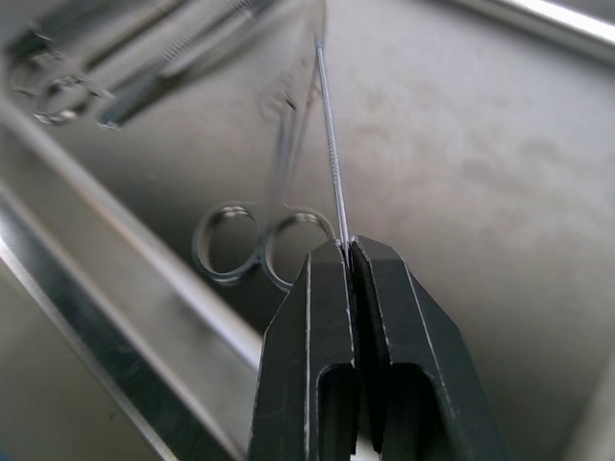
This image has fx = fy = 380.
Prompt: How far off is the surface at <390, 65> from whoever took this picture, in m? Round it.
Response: About 0.16 m.

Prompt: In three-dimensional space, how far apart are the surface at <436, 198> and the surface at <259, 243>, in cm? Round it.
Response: About 6 cm.

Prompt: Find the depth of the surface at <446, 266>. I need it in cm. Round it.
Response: About 12 cm.

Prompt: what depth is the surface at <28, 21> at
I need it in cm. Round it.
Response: About 18 cm.

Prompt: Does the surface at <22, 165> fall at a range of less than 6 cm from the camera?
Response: No.

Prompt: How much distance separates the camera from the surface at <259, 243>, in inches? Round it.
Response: About 5 in.

